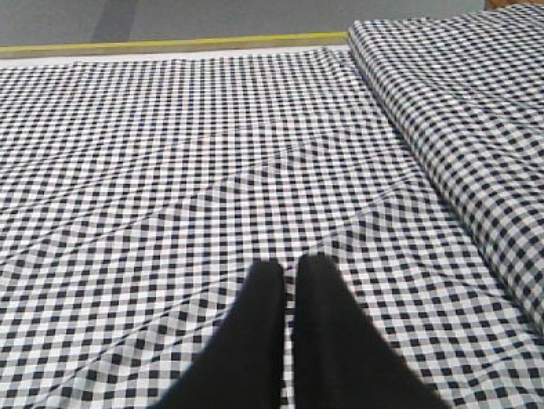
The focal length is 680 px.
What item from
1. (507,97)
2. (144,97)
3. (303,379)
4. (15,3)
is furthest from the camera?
(15,3)

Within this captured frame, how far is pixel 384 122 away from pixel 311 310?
3.572ft

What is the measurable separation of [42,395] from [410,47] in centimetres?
90.3

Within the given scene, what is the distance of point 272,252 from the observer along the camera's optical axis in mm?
878

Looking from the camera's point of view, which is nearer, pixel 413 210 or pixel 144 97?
pixel 413 210

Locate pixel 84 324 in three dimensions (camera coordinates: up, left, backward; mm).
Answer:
(-130, 205, -780)

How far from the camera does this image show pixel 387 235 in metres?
0.89

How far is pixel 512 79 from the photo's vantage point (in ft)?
3.65

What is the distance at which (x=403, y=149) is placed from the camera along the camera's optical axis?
1.07 m

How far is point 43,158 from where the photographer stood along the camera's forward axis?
1.11m

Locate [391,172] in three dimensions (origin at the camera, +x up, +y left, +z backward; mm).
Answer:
(48, -179, -1019)

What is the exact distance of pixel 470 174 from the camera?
2.910 ft

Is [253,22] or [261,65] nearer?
[261,65]

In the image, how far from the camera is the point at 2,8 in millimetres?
3642

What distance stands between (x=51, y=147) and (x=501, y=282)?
0.74m

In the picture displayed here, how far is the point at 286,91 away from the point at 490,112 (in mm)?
425

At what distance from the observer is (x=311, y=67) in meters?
1.40

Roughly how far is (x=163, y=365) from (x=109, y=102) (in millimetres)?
691

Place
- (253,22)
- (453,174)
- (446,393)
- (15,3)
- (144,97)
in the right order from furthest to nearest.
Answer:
(15,3), (253,22), (144,97), (453,174), (446,393)

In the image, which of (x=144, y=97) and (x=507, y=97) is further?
(x=144, y=97)

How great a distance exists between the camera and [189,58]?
146.8 cm

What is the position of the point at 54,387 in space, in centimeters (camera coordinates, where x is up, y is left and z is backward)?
(-17.8, 21.3, -70.6)

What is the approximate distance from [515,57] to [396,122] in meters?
0.27
